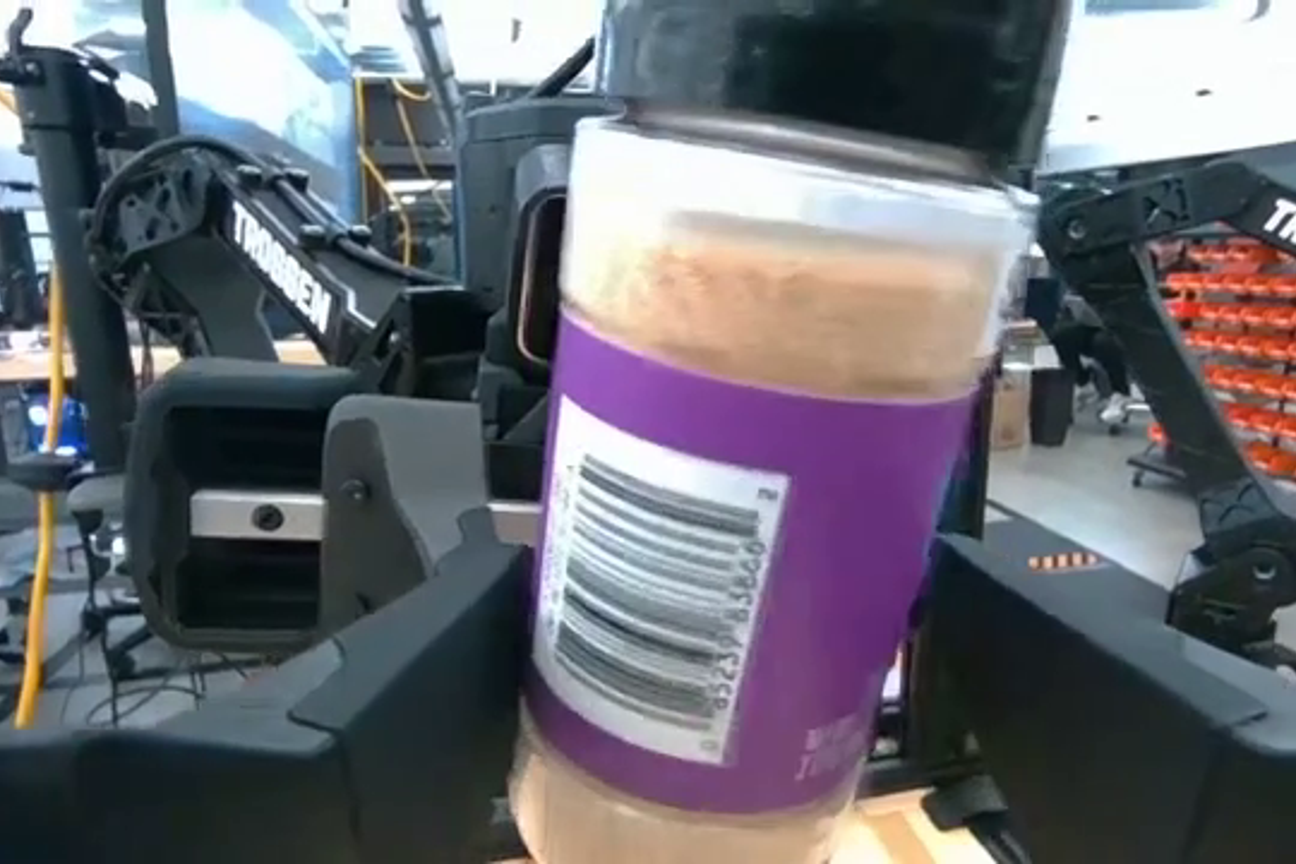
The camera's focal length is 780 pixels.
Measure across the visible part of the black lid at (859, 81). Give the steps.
True size ≈ 4.0 cm
Edge pixels: (598, 81), (1054, 81)
Size in the image = 1054 - 598 = 456 px
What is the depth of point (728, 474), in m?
0.071
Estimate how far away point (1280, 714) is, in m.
0.059
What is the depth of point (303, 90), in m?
2.831
